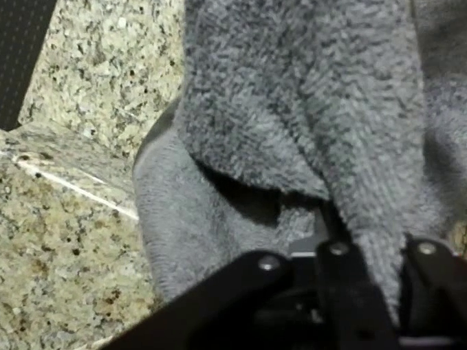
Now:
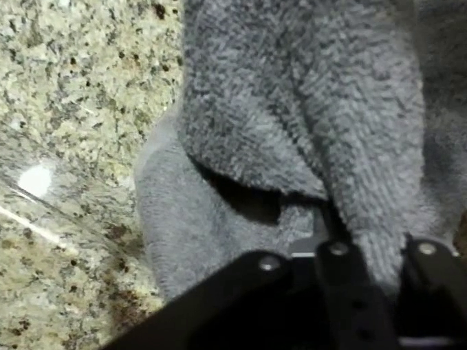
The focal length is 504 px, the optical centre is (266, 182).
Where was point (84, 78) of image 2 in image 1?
[142, 86]
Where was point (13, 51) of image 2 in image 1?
[82, 70]
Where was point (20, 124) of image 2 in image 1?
[91, 131]
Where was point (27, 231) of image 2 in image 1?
[114, 211]
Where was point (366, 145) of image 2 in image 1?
moved
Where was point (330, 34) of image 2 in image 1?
moved
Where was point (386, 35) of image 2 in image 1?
moved
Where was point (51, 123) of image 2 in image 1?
[117, 128]
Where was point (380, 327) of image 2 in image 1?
on the gripper
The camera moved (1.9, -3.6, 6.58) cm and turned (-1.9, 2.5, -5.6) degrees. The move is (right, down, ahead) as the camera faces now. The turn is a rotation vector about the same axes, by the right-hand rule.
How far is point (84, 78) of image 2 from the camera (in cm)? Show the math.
In image 1: (142, 86)
Lens distortion: small
Corrected for the turn = (142, 86) rotated by (1.9, -2.5, 5.6) degrees = (128, 54)
Shift in x = 128 - 84 = 44 px
Pixels from centre = 128 - 266 = -138 px
Depth = (focal length · move right - pixels from centre · move ahead) / shift = (504 · 1.9 - (-138) · 6.58) / 44 = (957.6 - (-908.04)) / 44 = 1865.64 / 44 = 42.4 cm
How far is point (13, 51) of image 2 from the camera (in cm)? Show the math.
In image 1: (82, 70)
Lens distortion: small
Corrected for the turn = (82, 70) rotated by (1.9, -2.5, 5.6) degrees = (68, 31)
Shift in x = 68 - 13 = 55 px
Pixels from centre = 68 - 266 = -198 px
Depth = (focal length · move right - pixels from centre · move ahead) / shift = (504 · 1.9 - (-198) · 6.58) / 55 = (957.6 - (-1302.84)) / 55 = 2260.44 / 55 = 41.1 cm
